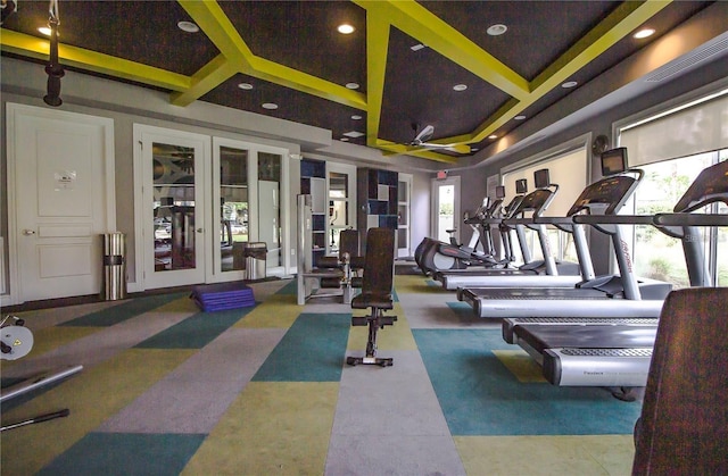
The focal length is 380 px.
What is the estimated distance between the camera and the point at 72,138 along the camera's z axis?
16.8ft

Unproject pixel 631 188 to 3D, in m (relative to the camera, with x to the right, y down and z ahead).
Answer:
(2.14, -0.40, 3.07)

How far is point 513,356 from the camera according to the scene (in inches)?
121

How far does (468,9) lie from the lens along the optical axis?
10.9ft

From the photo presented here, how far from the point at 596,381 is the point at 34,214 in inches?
244

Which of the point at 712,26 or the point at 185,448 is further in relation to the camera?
the point at 712,26

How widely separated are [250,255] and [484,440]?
5.73m

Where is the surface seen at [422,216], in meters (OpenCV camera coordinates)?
(1.74, -0.64, 11.43)

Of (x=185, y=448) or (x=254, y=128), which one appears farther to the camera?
(x=254, y=128)

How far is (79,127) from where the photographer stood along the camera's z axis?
5.15m

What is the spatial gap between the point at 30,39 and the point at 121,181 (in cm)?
195

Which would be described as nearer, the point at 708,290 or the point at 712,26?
the point at 708,290

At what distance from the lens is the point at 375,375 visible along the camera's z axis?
8.80ft

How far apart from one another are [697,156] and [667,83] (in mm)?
903

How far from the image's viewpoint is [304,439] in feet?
6.24

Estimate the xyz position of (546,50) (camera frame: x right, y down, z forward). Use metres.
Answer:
(1.98, -2.03, 4.15)

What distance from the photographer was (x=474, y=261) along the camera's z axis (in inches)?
277

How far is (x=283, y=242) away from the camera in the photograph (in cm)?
766

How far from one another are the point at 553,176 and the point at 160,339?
6.81 meters

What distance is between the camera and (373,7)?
3139 millimetres

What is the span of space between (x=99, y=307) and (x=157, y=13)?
11.2 feet

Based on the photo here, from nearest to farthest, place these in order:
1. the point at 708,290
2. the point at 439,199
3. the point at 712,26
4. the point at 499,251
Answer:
the point at 708,290
the point at 712,26
the point at 499,251
the point at 439,199

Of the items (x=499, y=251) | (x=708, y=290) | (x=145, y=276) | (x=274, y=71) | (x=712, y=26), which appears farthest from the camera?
(x=499, y=251)
